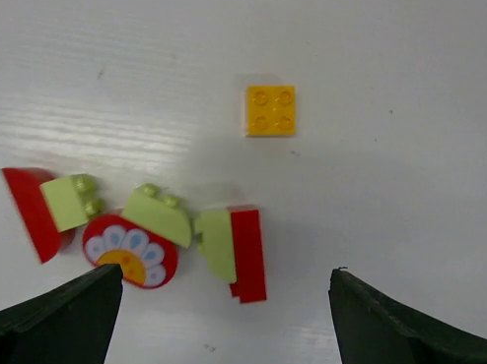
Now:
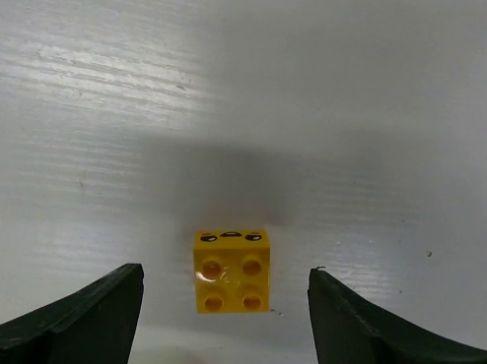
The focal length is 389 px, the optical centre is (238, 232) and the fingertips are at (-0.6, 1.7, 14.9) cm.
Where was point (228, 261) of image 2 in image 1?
[270, 93]
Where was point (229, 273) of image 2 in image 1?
[270, 103]
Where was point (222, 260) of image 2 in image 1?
[266, 92]
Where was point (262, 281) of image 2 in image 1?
[291, 110]
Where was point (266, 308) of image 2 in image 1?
[293, 133]
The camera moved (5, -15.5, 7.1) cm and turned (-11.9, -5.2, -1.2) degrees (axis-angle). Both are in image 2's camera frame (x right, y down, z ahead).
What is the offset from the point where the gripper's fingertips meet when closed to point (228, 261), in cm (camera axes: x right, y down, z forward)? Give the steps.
Match in image 1: (270, 93)
Lens distortion: small
With the camera's turn undone = (270, 93) rotated by (11.9, 5.2, 1.2) degrees = (316, -8)
Disparity in y = -8 - 261 = -269 px
Pixels from centre = -8 - 232 = -240 px
Depth = (focal length × move down - pixels from centre × move ahead) / disparity = (389 × (-15.5) - (-240) × 7.1) / (-269) = (-6029.5 - (-1704)) / (-269) = -4325.5 / (-269) = 16.1 cm
Right of the camera = (x - centre x) × depth / focal length = (228 - 238) × 16.1 / 389 = -0.4 cm
Down from the camera = (y - centre y) × depth / focal length = (261 - 232) × 16.1 / 389 = 1.2 cm
Offset = (right, down, depth) - fingertips = (-0.4, 1.2, 16.1) - (-0.6, 1.7, 14.9) = (0.2, -0.5, 1.2) cm
Would closing now pinch that exact spot? maybe
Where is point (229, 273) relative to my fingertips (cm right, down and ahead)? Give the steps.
Match in image 1: (270, 103)
Lens distortion: small
With the camera's turn undone = (270, 103) rotated by (11.9, 5.2, 1.2) degrees = (315, 4)
Disparity in y = 4 - 273 = -269 px
Pixels from centre = 4 - 232 = -228 px
Depth = (focal length × move down - pixels from centre × move ahead) / disparity = (389 × (-15.5) - (-228) × 7.1) / (-269) = (-6029.5 - (-1618.8)) / (-269) = -4410.7 / (-269) = 16.4 cm
Right of the camera = (x - centre x) × depth / focal length = (229 - 238) × 16.4 / 389 = -0.4 cm
Down from the camera = (y - centre y) × depth / focal length = (273 - 232) × 16.4 / 389 = 1.7 cm
Offset = (right, down, depth) - fingertips = (-0.4, 1.7, 16.4) - (-0.6, 1.7, 14.9) = (0.2, 0.0, 1.5) cm
Would closing now pinch that exact spot? maybe
